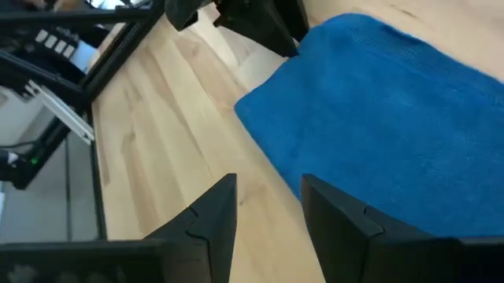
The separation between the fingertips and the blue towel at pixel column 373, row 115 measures 13.1 centimeters.
